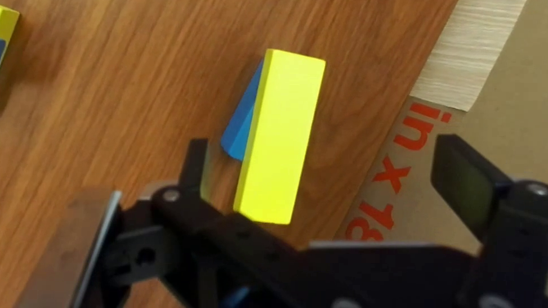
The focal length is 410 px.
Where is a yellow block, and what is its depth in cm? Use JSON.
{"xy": [292, 73], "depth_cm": 19.7}
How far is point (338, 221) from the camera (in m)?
0.279
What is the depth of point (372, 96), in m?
0.270
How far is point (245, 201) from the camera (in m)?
0.202
